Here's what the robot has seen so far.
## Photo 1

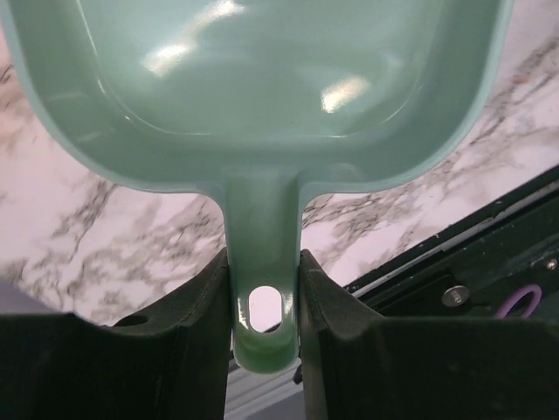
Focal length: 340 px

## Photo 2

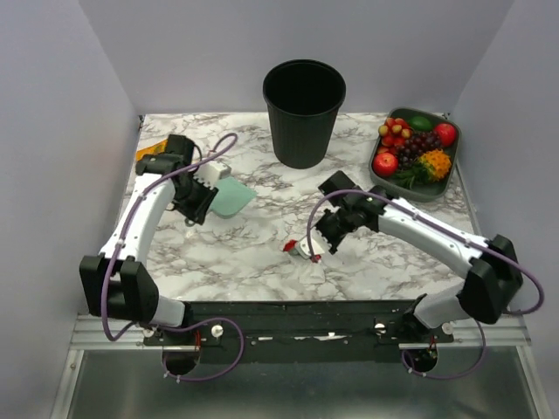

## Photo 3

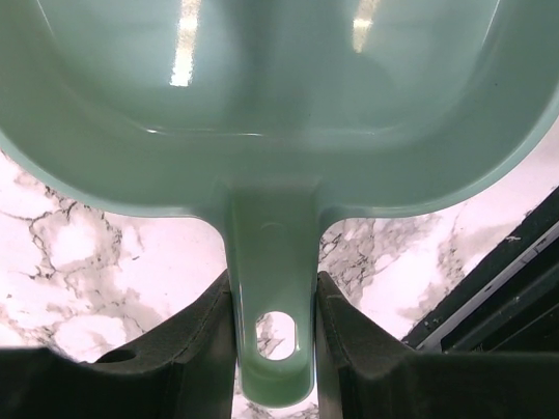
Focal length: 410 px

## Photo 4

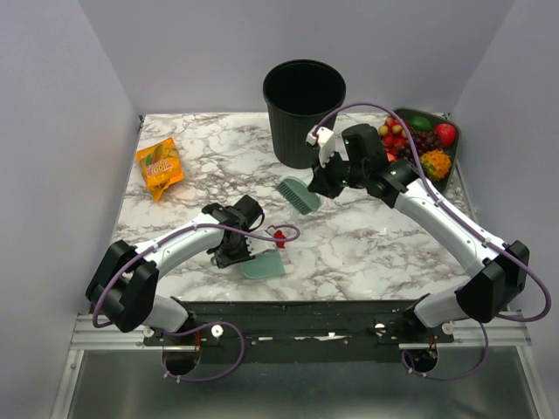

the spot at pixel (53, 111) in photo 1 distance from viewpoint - 10.0cm
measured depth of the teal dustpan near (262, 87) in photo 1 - 12.2cm
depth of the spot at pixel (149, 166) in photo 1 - 11.4cm
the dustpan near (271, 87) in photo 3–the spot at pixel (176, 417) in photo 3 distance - 9.3cm
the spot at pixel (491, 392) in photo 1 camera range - 3.0cm
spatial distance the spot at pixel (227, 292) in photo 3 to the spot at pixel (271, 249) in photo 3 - 1.8cm
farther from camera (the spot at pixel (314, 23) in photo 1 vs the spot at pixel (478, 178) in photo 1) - the spot at pixel (478, 178) in photo 1
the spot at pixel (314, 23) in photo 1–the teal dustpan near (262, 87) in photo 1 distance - 2.7cm
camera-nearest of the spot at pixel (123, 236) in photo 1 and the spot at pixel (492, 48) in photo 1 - the spot at pixel (492, 48) in photo 1
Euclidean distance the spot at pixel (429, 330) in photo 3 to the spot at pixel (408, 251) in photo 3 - 11.6cm
